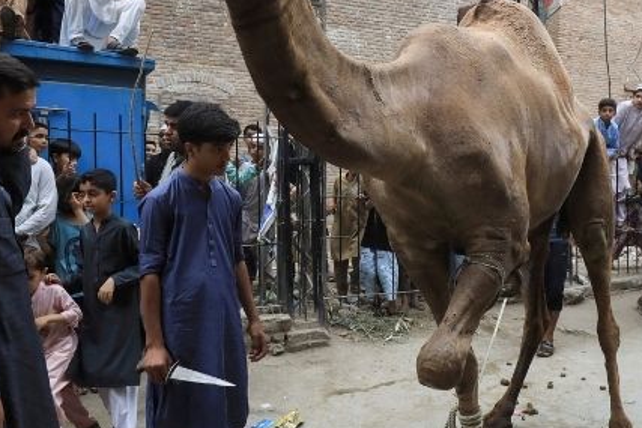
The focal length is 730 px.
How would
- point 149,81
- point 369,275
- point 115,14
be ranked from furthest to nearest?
point 149,81, point 369,275, point 115,14

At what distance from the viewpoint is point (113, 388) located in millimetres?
4493

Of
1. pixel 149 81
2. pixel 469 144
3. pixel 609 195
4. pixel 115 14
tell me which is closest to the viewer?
pixel 469 144

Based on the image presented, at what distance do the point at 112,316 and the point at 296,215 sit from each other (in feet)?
8.76

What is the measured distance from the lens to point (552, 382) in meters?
5.35

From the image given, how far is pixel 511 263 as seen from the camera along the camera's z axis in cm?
294

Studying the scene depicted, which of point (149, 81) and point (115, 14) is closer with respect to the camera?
point (115, 14)

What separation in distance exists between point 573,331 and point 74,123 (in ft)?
16.4

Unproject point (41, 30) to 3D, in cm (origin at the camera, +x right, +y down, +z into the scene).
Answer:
(-258, -170, 711)

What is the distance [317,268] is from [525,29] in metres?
3.62

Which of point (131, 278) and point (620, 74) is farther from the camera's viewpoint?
point (620, 74)

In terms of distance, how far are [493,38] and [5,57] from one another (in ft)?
6.97

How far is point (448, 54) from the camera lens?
119 inches

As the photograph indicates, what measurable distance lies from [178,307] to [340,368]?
9.89 ft

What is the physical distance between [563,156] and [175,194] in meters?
1.81

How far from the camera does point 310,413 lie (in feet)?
16.3

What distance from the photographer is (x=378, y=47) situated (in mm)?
14392

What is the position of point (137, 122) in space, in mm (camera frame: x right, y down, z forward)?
(-1608, -812, 6692)

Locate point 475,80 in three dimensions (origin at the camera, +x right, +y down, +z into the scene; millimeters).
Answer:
(649, -557, 3012)

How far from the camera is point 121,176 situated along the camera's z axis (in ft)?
21.3

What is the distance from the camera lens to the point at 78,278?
487 centimetres

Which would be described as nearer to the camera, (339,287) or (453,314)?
(453,314)

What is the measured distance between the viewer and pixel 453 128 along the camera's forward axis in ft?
8.99
